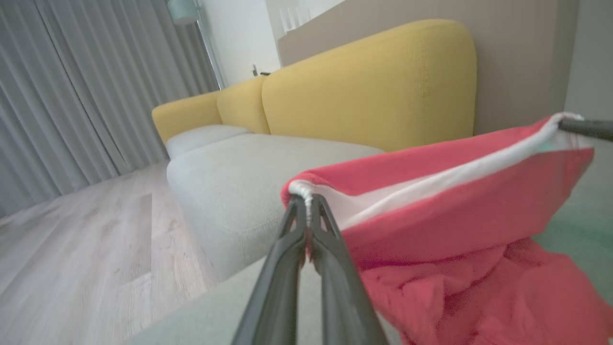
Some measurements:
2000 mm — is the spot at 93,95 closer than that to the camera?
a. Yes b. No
b
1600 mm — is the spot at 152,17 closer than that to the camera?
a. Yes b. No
b
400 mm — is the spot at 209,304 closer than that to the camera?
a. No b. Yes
b
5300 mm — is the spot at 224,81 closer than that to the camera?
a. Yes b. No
a
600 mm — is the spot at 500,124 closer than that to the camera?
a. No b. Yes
a
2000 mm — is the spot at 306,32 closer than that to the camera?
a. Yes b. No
a
